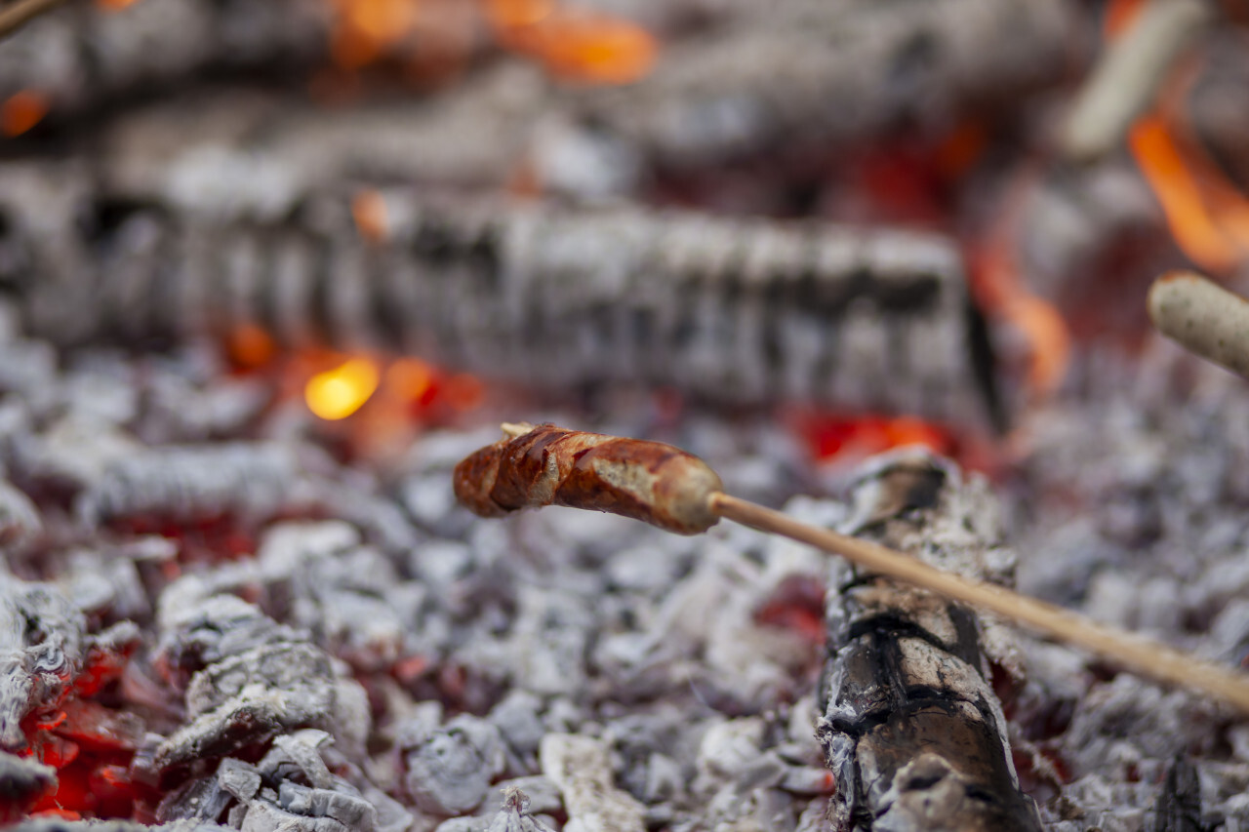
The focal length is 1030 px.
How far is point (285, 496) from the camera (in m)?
0.636
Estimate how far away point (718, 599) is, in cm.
58.8
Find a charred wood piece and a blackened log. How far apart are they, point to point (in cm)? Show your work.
Charred wood piece: pixel (250, 684), depth ~ 48.9 cm
Blackened log: pixel (919, 668), depth ~ 45.4 cm
Difference in the image plane ~ 30.9 cm
Depth difference = 48.9 - 45.4 = 3.5 cm
Total distance = sqrt(difference in the image plane**2 + depth difference**2) = sqrt(30.9**2 + 3.5**2) = 31.1 cm
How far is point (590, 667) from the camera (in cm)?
57.0
